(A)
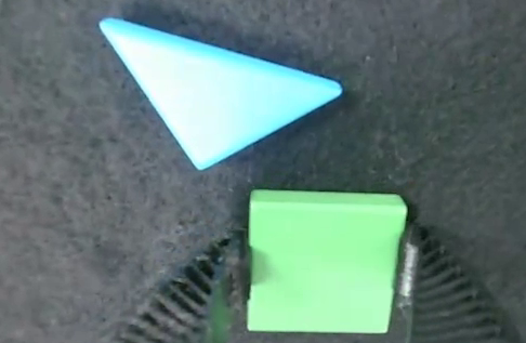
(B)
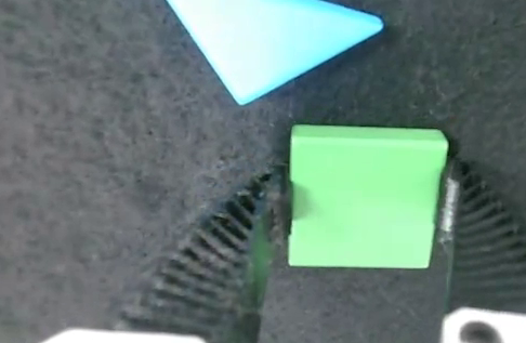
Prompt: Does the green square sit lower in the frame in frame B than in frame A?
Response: no

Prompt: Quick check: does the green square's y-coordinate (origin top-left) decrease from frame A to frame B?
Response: yes

